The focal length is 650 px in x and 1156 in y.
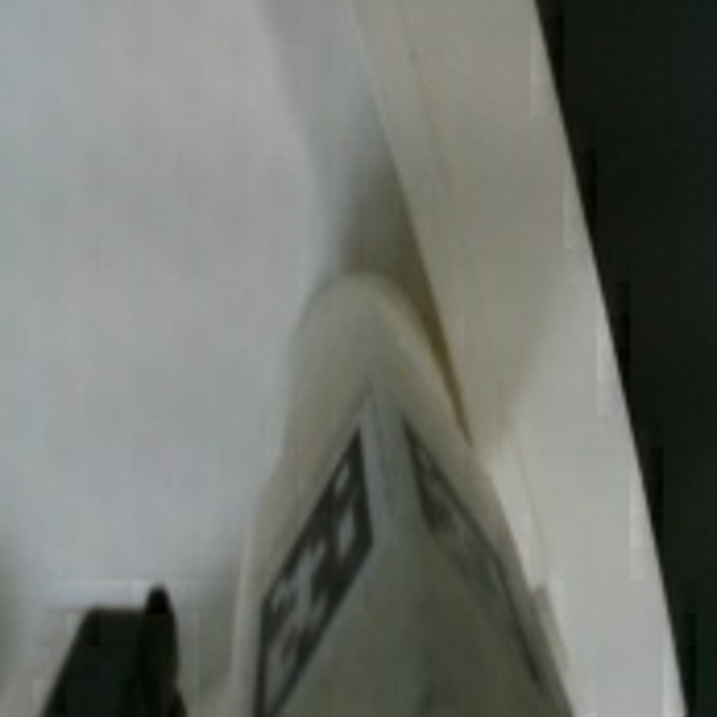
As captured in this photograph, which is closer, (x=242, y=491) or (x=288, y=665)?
(x=288, y=665)

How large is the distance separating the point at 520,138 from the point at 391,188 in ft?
0.11

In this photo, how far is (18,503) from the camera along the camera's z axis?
142 millimetres

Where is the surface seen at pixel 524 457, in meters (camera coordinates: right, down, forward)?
(0.031, 0.010, 0.120)

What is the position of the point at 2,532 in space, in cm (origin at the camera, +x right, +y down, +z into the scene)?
(-7.4, 2.0, 14.3)

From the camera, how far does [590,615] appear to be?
12.7 cm

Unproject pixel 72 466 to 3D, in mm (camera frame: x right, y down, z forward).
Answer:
(-59, 12, 141)

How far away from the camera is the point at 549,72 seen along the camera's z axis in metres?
0.11

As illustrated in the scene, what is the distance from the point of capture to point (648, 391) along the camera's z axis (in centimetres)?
14.8

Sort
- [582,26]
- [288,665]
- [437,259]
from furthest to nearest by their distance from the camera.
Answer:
[582,26]
[437,259]
[288,665]

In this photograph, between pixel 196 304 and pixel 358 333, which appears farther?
pixel 196 304

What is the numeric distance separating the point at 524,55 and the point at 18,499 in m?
0.11

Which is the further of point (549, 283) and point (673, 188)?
point (673, 188)

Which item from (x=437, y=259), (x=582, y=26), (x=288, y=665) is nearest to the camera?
(x=288, y=665)

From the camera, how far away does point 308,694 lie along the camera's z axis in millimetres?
70

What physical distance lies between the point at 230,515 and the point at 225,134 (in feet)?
0.15

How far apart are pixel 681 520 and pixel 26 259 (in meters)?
0.15

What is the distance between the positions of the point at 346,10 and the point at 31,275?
0.225 ft

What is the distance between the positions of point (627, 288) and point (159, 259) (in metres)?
0.10

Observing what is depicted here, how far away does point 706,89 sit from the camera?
0.14 m

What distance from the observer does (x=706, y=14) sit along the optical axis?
133 mm

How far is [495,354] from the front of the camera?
116mm

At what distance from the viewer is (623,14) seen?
0.13 m
